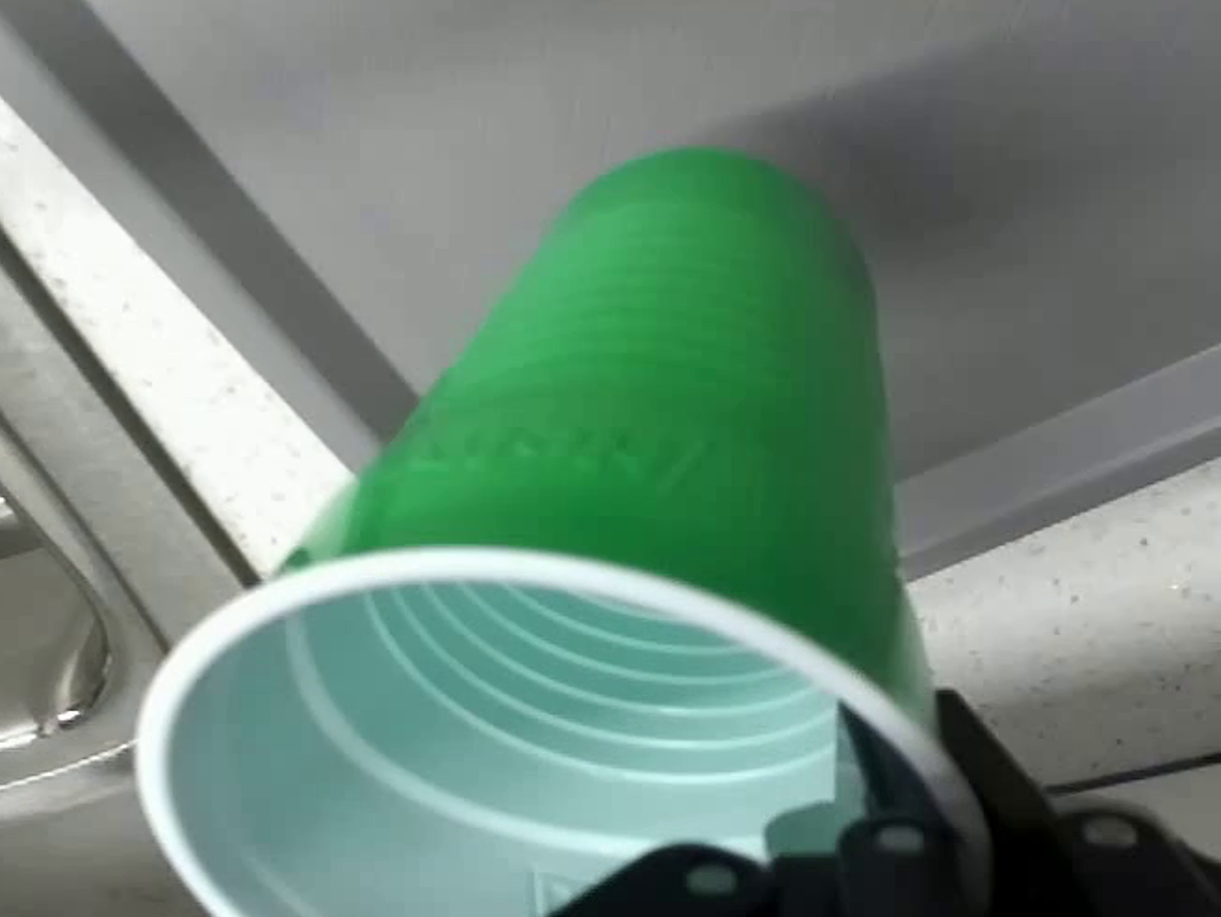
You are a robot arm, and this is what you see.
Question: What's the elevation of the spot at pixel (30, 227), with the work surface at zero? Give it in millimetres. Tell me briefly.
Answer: It's 0mm up.

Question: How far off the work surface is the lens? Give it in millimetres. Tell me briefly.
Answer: The camera is at 281mm.

